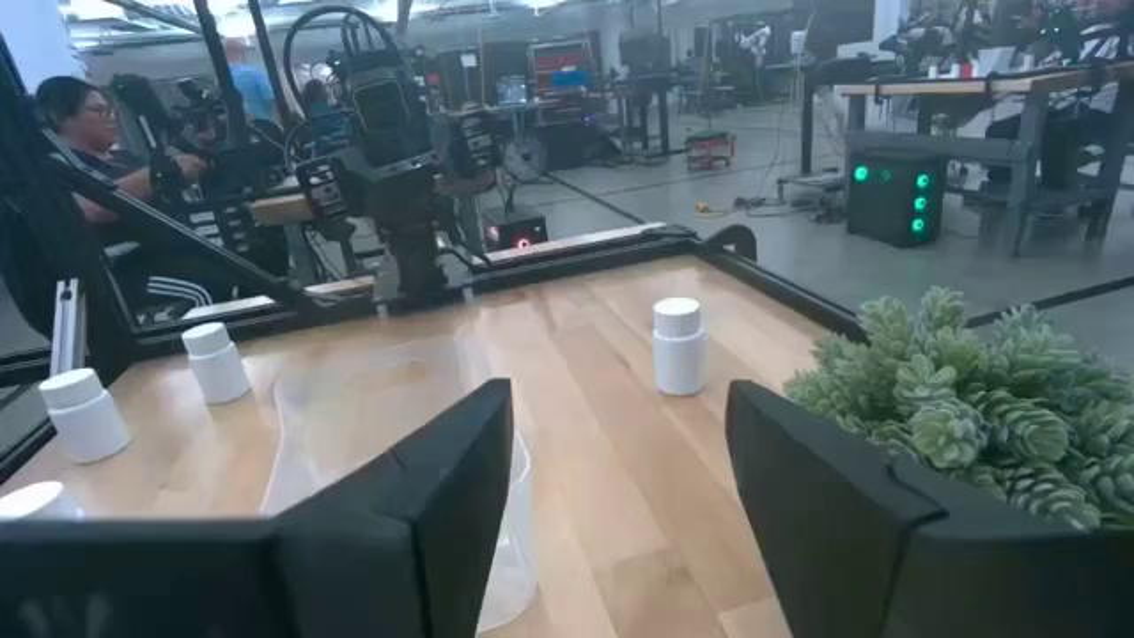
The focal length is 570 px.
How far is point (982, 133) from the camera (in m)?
3.384
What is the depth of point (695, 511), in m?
0.339
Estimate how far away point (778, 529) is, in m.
0.085
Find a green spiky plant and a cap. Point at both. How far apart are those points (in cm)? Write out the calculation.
Green spiky plant: pixel (1005, 408), depth ≈ 19.0 cm
Cap: pixel (679, 309), depth ≈ 45.1 cm
Offset across the image ≈ 6.8 cm
Depth offset = 45.1 - 19.0 = 26.1 cm
Total distance = √(offset across the image² + depth offset²) = √(6.8² + 26.1²) = 27.0 cm
